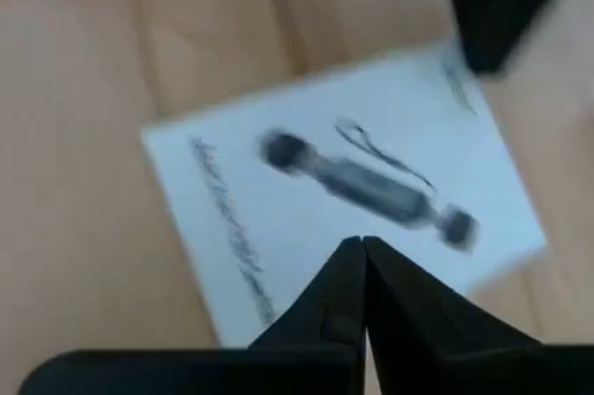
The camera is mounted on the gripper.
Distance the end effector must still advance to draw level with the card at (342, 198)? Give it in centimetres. 3.8 centimetres
